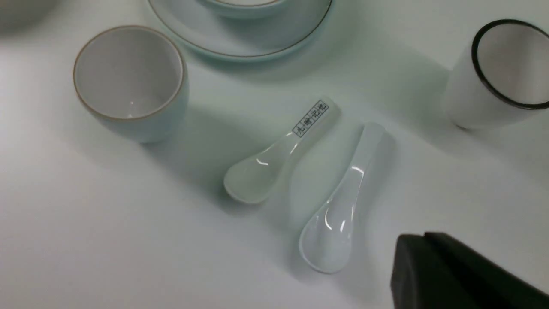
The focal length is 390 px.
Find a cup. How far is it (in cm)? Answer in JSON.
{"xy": [130, 75], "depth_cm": 31.4}
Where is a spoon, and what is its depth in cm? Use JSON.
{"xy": [252, 176], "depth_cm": 32.0}
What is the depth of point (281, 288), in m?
0.300
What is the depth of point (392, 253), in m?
0.318
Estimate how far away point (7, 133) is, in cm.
31.8
